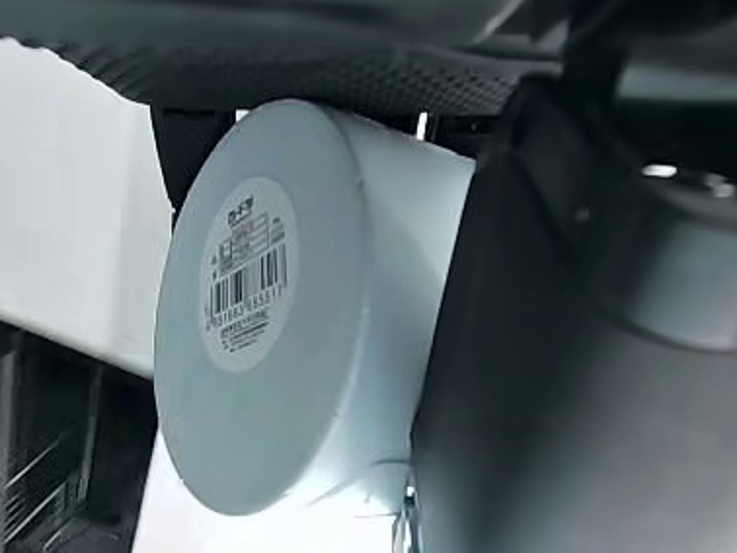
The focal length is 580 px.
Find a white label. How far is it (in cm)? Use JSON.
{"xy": [250, 269], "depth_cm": 9.2}
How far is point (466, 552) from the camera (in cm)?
6.2
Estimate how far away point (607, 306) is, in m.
0.044
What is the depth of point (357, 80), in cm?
8.5
